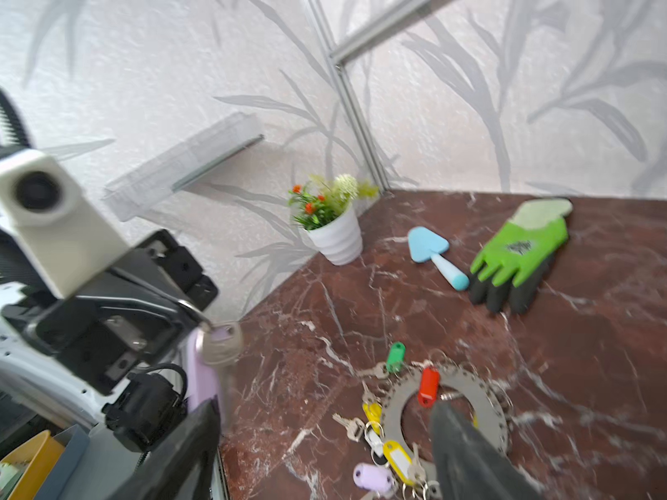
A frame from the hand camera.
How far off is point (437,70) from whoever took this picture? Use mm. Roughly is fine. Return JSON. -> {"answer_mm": 607}
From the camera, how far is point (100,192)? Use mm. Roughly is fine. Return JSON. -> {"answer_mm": 603}
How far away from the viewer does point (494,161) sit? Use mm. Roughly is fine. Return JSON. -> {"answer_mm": 629}
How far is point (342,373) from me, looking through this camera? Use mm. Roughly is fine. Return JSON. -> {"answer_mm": 452}
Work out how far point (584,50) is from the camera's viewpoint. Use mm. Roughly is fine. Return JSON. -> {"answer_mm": 429}
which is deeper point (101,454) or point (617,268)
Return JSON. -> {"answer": "point (101,454)"}
